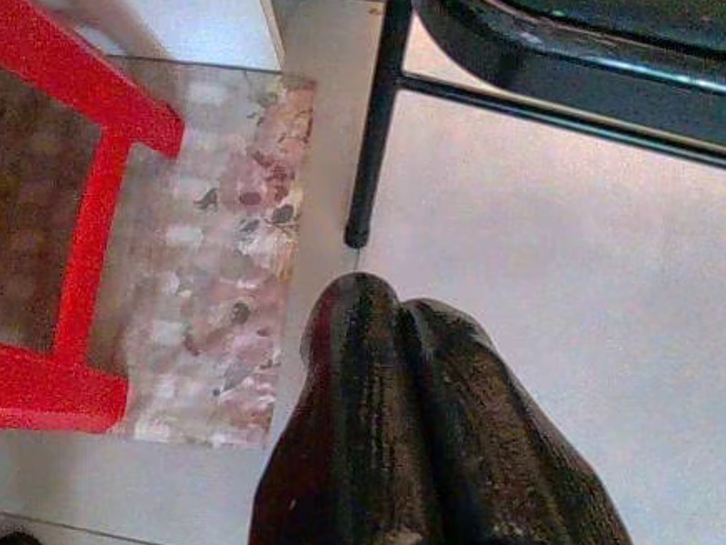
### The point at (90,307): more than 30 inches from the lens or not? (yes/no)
No

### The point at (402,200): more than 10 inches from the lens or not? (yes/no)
Yes

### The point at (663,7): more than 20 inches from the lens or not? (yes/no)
No

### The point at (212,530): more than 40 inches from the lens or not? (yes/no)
No

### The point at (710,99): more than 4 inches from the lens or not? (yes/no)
Yes

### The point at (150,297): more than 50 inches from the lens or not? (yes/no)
No

